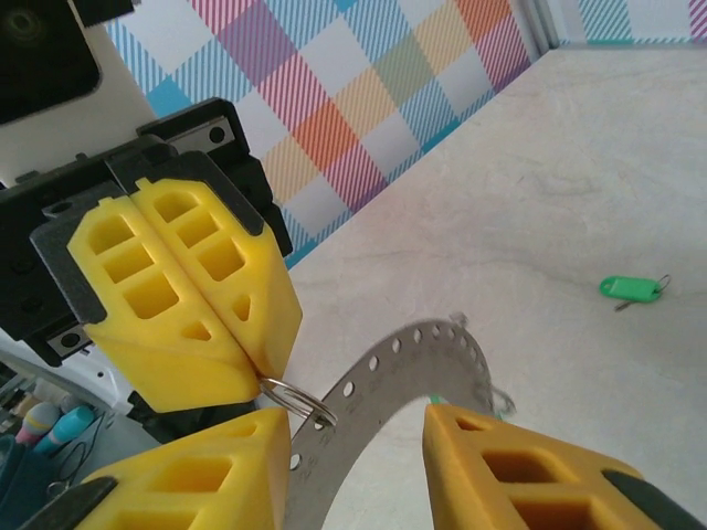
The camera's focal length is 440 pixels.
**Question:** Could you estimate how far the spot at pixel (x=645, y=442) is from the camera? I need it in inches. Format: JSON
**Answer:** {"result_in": 11.7}

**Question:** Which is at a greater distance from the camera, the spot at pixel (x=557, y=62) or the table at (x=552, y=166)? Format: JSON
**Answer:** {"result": "spot at pixel (x=557, y=62)"}

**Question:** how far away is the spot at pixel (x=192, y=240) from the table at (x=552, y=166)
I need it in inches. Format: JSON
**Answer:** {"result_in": 21.0}

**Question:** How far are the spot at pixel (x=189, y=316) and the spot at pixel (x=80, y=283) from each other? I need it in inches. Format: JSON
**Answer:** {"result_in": 1.1}

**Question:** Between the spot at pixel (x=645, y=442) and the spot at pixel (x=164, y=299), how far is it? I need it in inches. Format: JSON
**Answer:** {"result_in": 13.2}

